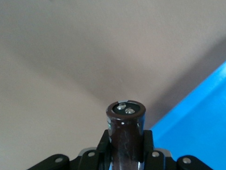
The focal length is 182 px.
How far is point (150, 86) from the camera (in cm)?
22.4
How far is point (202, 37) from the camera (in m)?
0.199
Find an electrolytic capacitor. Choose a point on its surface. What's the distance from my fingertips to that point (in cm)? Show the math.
Where the fingertips would meet: pixel (127, 146), depth ≈ 16.4 cm
Electrolytic capacitor: pixel (125, 139), depth ≈ 13.1 cm
Ahead = object depth - fingertip depth = 13.1 - 16.4 = -3.3 cm
Right of the fingertips ≈ 0.1 cm
Down from the fingertips ≈ -1.8 cm
Distance = √(ahead² + right² + down²) = √((-3.3)² + 0.1² + (-1.8)²) = 3.8 cm
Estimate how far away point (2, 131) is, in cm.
28.1
